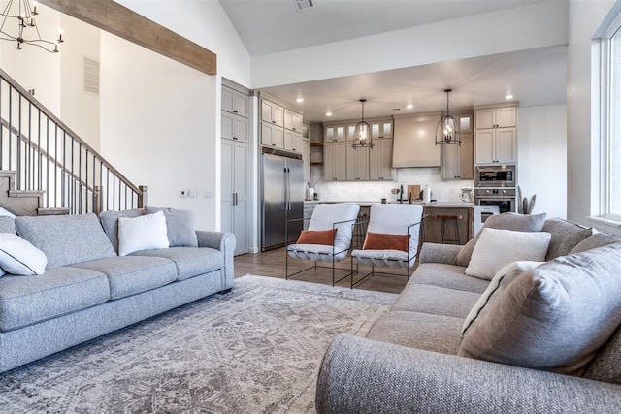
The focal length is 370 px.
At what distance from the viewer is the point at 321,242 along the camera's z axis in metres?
4.24

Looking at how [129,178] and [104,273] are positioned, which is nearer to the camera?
[104,273]

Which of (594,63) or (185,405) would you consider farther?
(594,63)

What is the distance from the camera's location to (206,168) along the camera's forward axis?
5.52m

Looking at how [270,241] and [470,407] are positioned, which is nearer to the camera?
[470,407]

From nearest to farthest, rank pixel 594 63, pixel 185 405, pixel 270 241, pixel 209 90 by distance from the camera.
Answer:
pixel 185 405 → pixel 594 63 → pixel 209 90 → pixel 270 241

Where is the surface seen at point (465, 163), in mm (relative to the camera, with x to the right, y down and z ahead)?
(3138, -885, 7449)

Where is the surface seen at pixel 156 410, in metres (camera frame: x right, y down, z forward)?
(-0.71, 0.94, 1.70)

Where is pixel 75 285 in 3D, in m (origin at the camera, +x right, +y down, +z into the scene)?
(-1.48, 0.49, 2.31)

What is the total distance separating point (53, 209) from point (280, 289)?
2.55 metres

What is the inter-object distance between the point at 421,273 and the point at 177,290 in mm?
1971

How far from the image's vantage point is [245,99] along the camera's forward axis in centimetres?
616

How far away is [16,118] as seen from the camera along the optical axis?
5.79 m

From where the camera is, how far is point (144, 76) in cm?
614

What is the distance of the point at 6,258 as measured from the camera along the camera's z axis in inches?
90.0

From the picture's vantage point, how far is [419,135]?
25.5 ft

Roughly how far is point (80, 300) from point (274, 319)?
4.44ft

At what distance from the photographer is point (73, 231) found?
302 cm

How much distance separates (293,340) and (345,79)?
169 inches

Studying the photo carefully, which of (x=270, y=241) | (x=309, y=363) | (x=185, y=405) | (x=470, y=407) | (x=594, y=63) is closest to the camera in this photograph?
(x=470, y=407)

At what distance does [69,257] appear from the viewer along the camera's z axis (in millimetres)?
2869

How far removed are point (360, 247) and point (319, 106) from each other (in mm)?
3083

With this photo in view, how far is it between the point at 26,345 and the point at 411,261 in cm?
312
